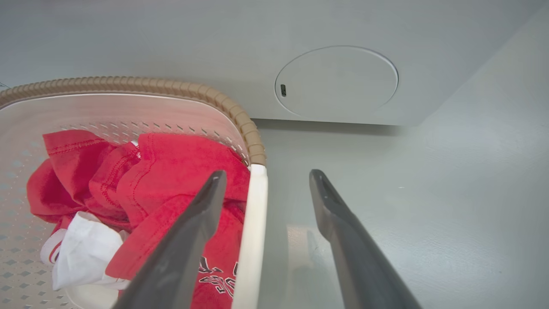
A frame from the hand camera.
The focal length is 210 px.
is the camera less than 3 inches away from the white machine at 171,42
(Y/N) N
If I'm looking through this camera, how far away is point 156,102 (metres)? The distance between the lens and point 156,102 is 0.178 metres.
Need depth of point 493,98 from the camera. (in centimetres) The distance between the lens and point 493,98 is 26.1 centimetres.
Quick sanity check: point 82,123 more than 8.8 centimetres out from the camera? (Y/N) Y
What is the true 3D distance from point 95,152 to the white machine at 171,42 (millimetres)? A straight line from point 95,152 to the white machine at 171,42 would be 117 millimetres long.
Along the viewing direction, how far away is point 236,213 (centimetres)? The camera is separated from point 236,213 by 15.1 centimetres.
